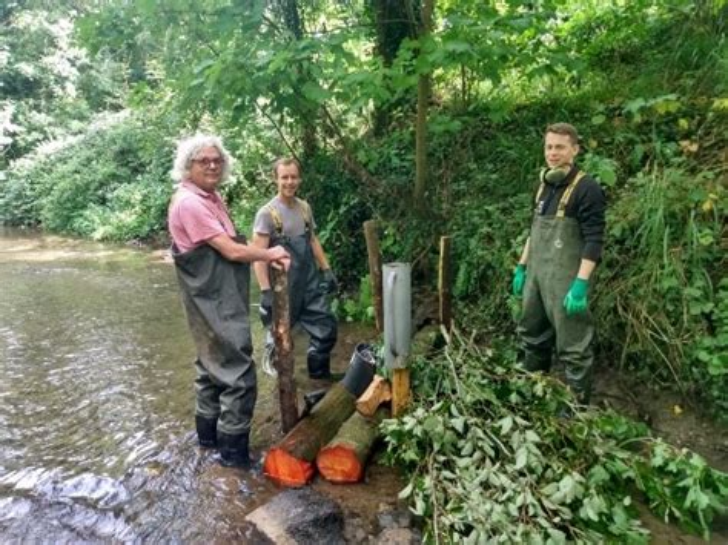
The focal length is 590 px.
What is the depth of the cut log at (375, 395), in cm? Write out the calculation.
Endpoints: (388, 380), (362, 415)
True span ≈ 28.4 cm
Span in the image = √((388 − 362)² + (415 − 380)²) = 44 px
Distance from the camera = focal length × true span / span in the image = 590 × 28.4 / 44 = 380.8 cm
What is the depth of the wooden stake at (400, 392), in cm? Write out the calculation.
Endpoints: (398, 368), (399, 414)
True span ≈ 29.7 cm
Span in the image = √((399 − 398)² + (414 − 368)²) = 46 px
Distance from the camera = focal length × true span / span in the image = 590 × 29.7 / 46 = 380.9 cm
